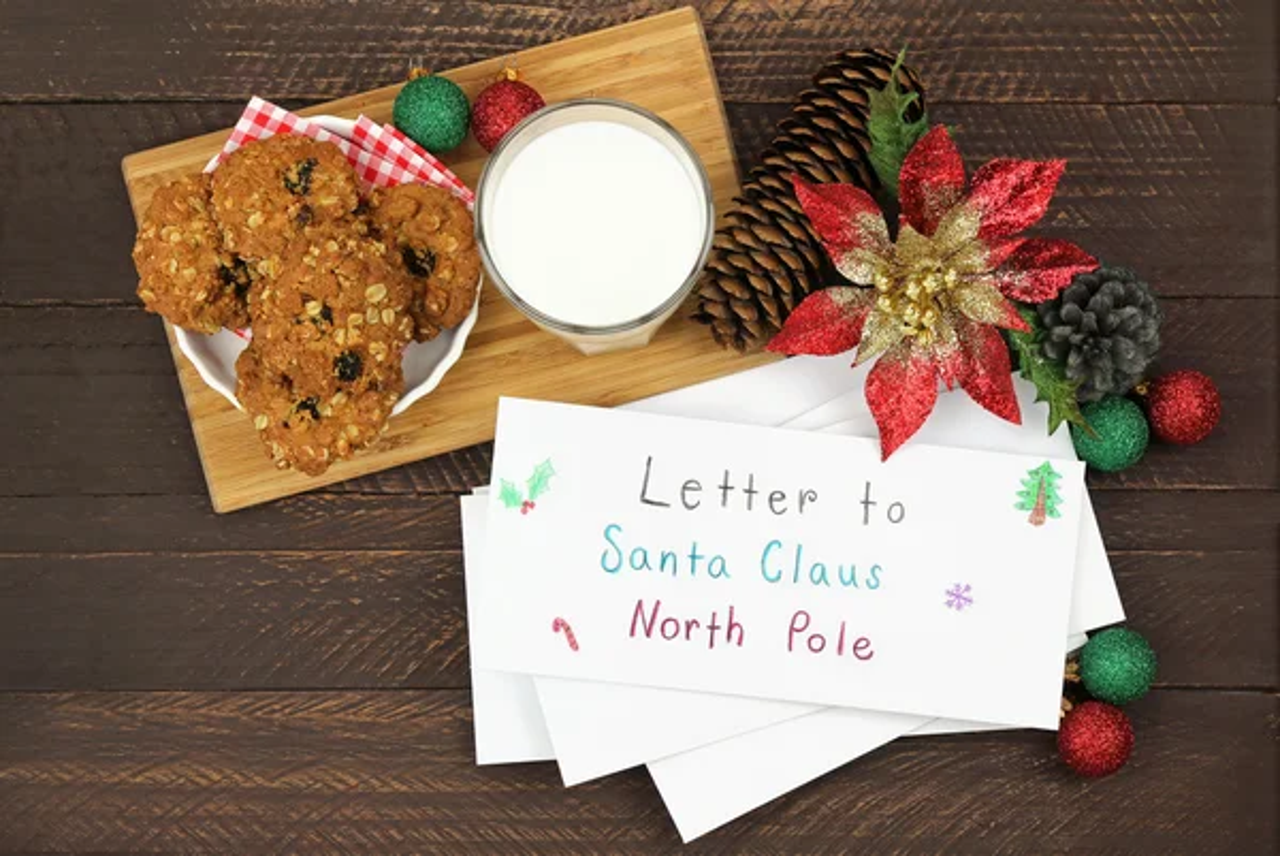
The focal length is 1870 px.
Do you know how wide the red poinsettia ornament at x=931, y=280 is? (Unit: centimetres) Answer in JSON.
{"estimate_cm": 12.1}
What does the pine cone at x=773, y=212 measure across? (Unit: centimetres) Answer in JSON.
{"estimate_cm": 5.4}
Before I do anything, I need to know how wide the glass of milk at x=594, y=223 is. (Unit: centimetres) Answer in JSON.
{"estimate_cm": 8.9}
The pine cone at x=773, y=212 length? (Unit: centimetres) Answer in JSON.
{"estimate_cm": 13.0}
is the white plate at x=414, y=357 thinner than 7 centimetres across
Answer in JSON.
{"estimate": false}
